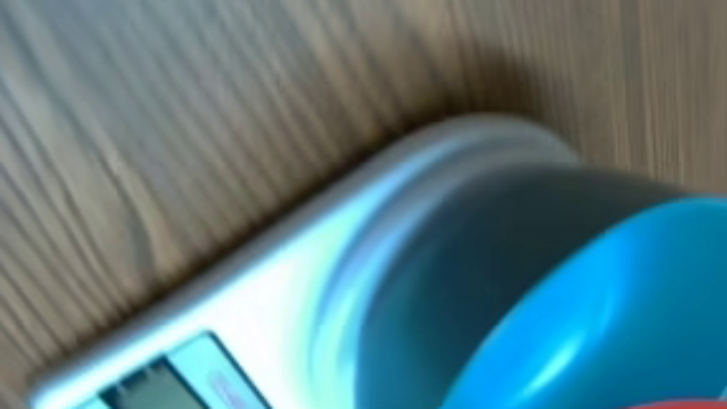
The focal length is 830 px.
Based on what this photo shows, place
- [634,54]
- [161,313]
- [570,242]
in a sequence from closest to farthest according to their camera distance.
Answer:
1. [570,242]
2. [161,313]
3. [634,54]

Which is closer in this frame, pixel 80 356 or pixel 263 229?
pixel 80 356

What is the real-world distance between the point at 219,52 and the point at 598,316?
0.192 m

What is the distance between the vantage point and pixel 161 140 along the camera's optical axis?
261 millimetres

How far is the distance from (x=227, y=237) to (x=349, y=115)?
0.195ft

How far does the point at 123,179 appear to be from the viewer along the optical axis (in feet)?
0.852

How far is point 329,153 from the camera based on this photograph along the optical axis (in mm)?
296

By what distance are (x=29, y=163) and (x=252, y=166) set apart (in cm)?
6.9

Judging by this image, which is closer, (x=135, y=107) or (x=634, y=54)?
(x=135, y=107)

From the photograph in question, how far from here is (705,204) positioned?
0.817 feet

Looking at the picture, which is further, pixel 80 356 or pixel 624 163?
pixel 624 163

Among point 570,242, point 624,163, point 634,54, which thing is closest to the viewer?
point 570,242

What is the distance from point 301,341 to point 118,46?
115mm

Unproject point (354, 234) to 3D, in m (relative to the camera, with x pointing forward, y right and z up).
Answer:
(0.286, -0.002, -0.011)

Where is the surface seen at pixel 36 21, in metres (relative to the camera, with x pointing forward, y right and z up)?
(0.228, -0.083, 0.046)

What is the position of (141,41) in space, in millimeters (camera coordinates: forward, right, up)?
(245, -61, 45)

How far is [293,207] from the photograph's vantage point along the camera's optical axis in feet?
0.978

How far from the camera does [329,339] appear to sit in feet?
0.951

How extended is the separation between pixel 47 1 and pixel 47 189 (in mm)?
53

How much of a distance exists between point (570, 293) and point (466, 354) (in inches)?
5.07

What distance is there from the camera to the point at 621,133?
14.94 inches

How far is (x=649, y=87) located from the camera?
37.6 cm

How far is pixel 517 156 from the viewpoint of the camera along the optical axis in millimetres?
299
